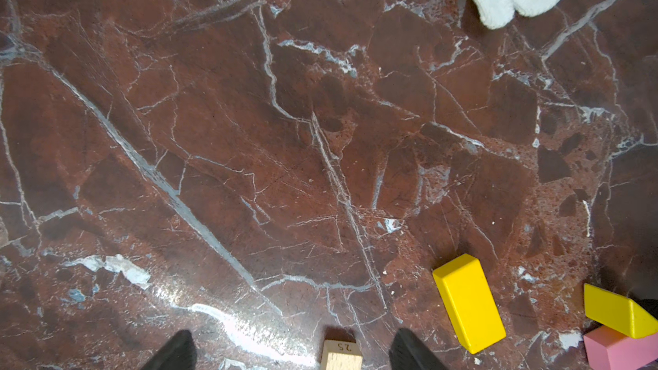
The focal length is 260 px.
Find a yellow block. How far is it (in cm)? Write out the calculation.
Pixel: (458, 277)
Edges: (452, 260), (486, 346)
Apparent size = √((486 − 452)² + (346 − 260)²) = 92 px
Actual size ≈ 6.2 cm
Depth = focal length × actual size / apparent size = 260 × 6.2 / 92 = 17.5 cm
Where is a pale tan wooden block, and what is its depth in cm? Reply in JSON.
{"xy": [340, 357], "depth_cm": 18.1}
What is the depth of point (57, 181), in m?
0.171
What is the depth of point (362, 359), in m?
0.197
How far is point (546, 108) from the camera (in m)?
0.192
